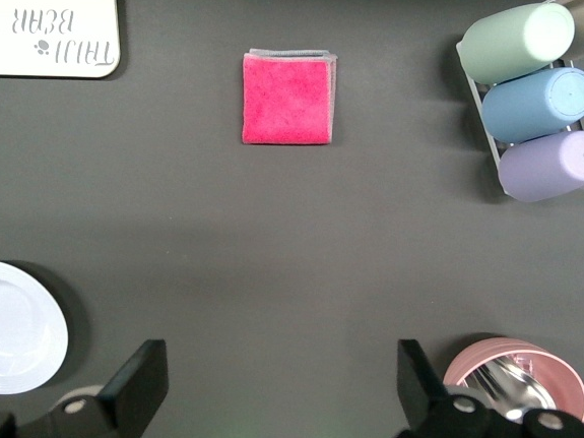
The surface at (x=287, y=360) — depth?
a: 90.3 centimetres
b: 186.4 centimetres
c: 129.7 centimetres
d: 62.9 centimetres
d: 62.9 centimetres
Estimate the distance between the camera and the surface at (x=490, y=323).
a: 16.4 centimetres
b: 60.1 centimetres
c: 8.6 centimetres
d: 31.4 centimetres
b: 60.1 centimetres
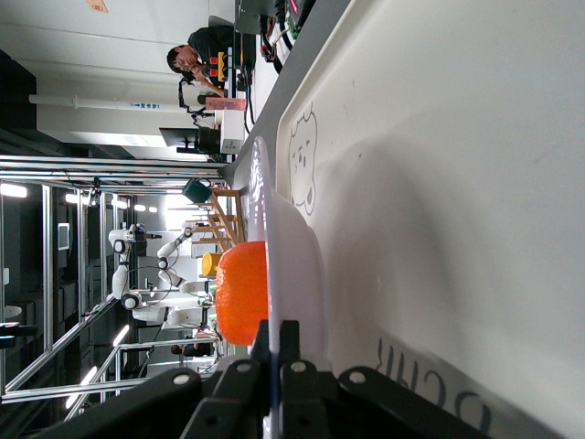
The surface at (x=304, y=349) — depth?
a: 7.3 centimetres
b: 15.8 centimetres
b: 15.8 centimetres
Estimate the distance between the camera and the surface at (x=406, y=127).
a: 28.6 centimetres
b: 16.1 centimetres
c: 50.8 centimetres
b: 16.1 centimetres
